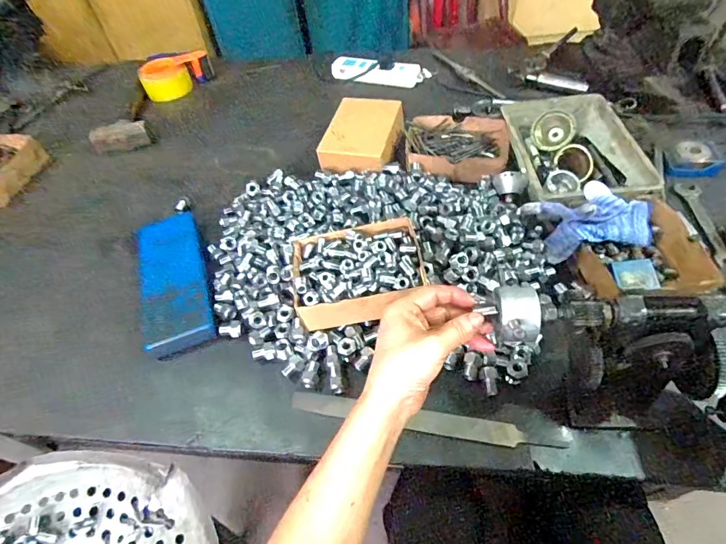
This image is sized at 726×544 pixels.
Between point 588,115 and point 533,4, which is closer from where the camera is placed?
point 588,115

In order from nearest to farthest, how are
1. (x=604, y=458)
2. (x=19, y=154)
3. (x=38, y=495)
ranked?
(x=604, y=458) → (x=38, y=495) → (x=19, y=154)

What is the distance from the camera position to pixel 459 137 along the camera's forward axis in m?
0.732

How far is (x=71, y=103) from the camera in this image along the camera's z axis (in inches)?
43.95

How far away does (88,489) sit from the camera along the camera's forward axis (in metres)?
0.485

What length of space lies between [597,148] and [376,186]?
388 millimetres

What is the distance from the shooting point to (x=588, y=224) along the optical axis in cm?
54.5

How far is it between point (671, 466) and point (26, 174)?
1.174 m

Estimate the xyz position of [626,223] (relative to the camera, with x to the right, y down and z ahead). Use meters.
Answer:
(0.359, -0.066, 0.552)

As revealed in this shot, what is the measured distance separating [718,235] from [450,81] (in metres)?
0.591

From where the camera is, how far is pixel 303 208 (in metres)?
0.658

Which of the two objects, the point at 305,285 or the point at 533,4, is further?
the point at 533,4

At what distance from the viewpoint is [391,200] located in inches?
25.39

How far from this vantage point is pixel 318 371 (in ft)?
1.608

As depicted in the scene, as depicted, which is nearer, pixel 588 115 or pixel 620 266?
pixel 620 266

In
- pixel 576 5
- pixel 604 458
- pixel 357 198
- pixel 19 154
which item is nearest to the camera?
pixel 604 458

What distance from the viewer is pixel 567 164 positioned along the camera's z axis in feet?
2.154

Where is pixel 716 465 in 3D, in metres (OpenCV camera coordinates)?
(0.355, 0.194, 0.406)

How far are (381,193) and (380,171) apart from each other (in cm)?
6.7

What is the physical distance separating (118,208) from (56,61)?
72.5cm

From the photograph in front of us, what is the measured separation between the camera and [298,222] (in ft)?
2.057

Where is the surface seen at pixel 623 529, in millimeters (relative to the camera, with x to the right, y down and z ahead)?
(311, 308, 485)

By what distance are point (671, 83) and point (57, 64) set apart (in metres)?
1.517
